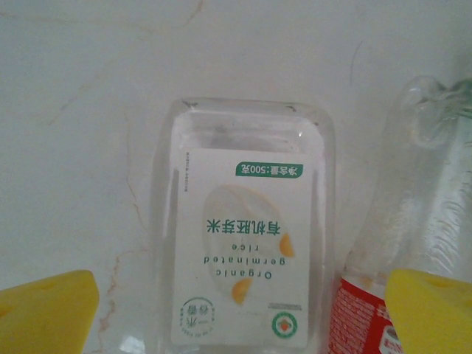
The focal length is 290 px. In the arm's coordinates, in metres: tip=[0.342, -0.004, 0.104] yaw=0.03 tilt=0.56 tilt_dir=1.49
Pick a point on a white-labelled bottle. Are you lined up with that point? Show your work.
White-labelled bottle: pixel (247, 236)
Where the gripper would land: (235, 263)
Error right in the image ≈ 0.005 m
Error up in the image ≈ 0.012 m
Image right, in the arm's axes = (cos(yaw), sin(yaw)) = (cos(0.03), sin(0.03)) = (1.000, 0.030)
Image up, in the arm's axes = (-sin(yaw), cos(yaw)) = (-0.030, 1.000)
Move = error right · image right + error up · image up = 0.005 · (1.000, 0.030) + 0.012 · (-0.030, 1.000) = (0.005, 0.012) m
Goal = tip + move = (0.342, -0.004) + (0.005, 0.012) = (0.347, 0.008) m
Distance to move = √(0.005² + 0.012²) = 0.013 m
Lined up (within 0.02 m)? 0.013 < 0.02, so yes
